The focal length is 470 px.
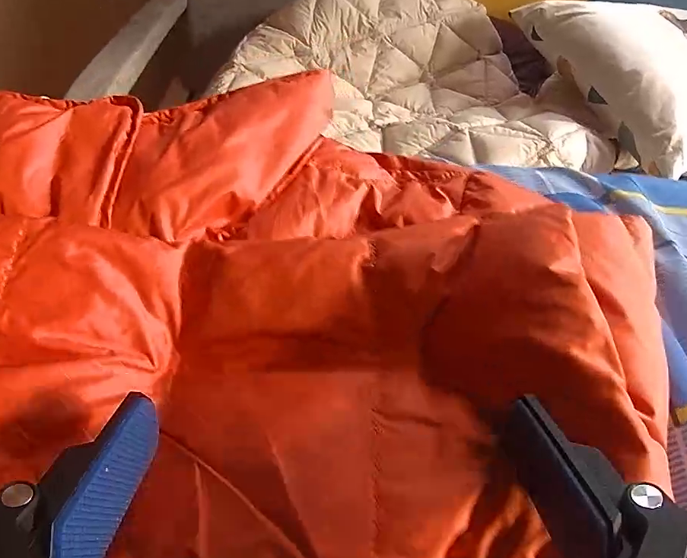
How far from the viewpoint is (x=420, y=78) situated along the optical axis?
60.3cm

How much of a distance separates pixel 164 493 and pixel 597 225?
0.568ft

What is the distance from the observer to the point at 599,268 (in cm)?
14.8

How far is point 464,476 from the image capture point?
0.365 ft

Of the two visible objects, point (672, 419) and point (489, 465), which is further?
point (672, 419)

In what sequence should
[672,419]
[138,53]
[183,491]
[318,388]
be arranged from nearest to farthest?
[183,491] < [318,388] < [672,419] < [138,53]

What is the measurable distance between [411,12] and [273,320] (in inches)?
23.01

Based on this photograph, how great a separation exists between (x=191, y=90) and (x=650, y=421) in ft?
2.835

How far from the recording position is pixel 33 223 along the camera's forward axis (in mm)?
140

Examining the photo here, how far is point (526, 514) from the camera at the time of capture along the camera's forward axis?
4.08 inches

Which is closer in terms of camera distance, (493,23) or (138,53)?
(138,53)

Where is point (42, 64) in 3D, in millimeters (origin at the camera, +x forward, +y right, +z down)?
(1023, -843, -604)

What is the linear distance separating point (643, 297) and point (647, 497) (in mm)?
103

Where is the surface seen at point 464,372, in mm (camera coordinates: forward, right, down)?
(133, 36, 27)

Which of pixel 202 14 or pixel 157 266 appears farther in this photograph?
pixel 202 14

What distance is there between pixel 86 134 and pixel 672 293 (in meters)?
0.323

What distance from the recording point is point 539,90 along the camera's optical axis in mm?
634

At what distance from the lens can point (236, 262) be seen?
153 millimetres

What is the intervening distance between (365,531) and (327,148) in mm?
190

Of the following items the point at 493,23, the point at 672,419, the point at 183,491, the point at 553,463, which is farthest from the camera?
the point at 493,23

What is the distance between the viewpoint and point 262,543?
102 mm

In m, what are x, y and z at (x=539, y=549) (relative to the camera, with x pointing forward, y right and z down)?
(0.098, 0.050, 0.069)

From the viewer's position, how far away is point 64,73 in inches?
41.50
